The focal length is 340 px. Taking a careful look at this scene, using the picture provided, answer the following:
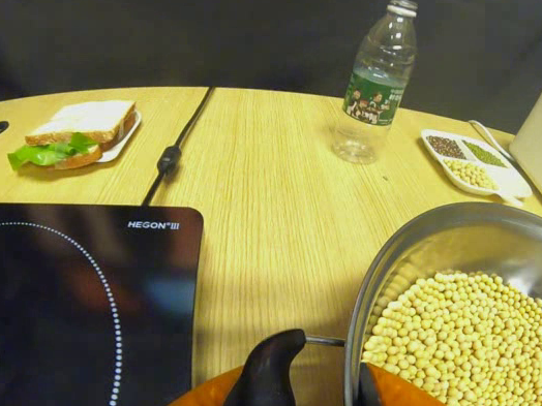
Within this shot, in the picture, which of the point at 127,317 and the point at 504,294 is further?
the point at 504,294

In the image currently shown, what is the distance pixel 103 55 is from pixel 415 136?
1.945ft

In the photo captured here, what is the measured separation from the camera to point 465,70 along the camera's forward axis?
579 millimetres

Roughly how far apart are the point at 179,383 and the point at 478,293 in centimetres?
21.0

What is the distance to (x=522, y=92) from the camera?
0.600 m

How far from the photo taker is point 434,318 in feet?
0.587

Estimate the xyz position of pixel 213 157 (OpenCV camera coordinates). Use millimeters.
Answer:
(-64, -58, 364)

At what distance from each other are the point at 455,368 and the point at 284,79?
598mm

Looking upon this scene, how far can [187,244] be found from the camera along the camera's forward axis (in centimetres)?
19.8

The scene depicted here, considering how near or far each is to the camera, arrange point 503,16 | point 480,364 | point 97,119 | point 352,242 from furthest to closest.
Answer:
point 503,16 → point 97,119 → point 352,242 → point 480,364

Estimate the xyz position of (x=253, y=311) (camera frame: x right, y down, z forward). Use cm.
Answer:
(-1.3, 8.5, 21.7)

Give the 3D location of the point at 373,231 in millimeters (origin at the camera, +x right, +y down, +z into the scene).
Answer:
(95, 30, 293)

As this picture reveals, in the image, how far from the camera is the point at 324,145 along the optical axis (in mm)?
416

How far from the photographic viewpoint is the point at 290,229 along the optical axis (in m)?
0.285

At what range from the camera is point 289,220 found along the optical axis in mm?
294

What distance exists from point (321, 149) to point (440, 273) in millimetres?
246

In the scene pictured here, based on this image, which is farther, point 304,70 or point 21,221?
point 304,70

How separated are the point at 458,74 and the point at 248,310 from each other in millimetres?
691

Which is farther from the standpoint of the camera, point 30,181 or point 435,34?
point 435,34

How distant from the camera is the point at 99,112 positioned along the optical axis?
0.346 meters

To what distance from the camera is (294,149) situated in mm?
398

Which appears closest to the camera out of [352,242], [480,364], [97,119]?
[480,364]

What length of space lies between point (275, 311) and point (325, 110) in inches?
15.64
